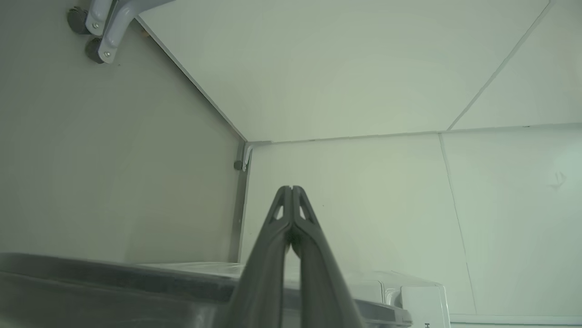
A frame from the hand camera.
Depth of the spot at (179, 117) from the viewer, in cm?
92.6
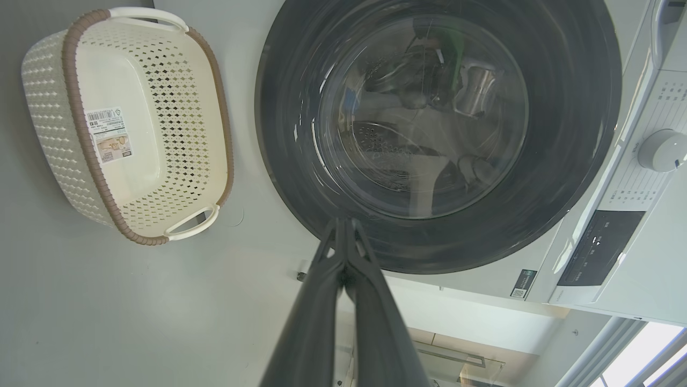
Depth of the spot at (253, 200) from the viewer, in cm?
50.7
